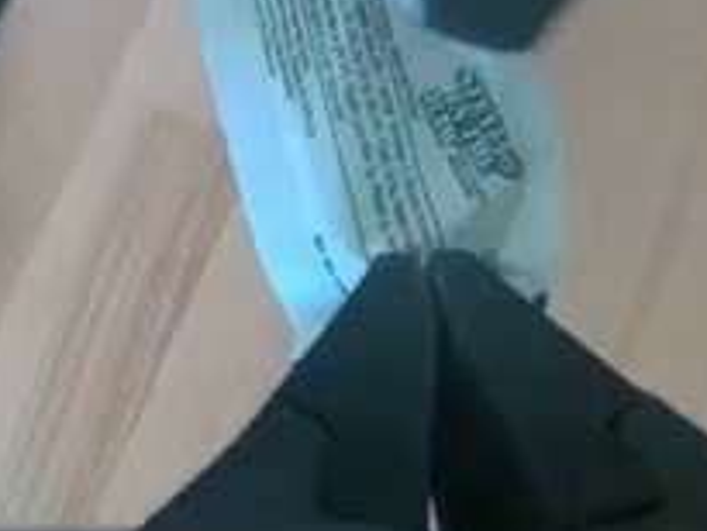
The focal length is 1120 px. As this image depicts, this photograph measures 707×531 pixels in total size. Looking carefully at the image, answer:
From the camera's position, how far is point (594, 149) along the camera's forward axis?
240mm

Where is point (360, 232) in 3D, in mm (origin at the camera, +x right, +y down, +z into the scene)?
(1, -4, 116)

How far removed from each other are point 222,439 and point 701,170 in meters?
0.12

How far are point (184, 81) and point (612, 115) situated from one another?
106 millimetres

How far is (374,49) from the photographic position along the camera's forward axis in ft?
0.39

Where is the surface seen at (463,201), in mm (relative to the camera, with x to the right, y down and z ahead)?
(11, -7, 115)

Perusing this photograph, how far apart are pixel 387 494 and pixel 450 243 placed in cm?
5.3

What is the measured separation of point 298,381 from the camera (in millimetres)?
78

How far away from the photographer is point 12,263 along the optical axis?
0.28 m

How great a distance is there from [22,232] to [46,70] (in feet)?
0.15

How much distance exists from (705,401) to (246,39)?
13.5 cm

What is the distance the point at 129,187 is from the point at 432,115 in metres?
0.17

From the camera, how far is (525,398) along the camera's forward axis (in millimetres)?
77

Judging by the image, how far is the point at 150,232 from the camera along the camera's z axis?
26.8 cm

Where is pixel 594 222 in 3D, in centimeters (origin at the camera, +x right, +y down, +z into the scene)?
(5.0, -0.9, 23.6)

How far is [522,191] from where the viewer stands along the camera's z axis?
0.12 meters

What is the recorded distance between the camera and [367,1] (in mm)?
120

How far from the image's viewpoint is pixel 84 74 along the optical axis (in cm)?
28.9
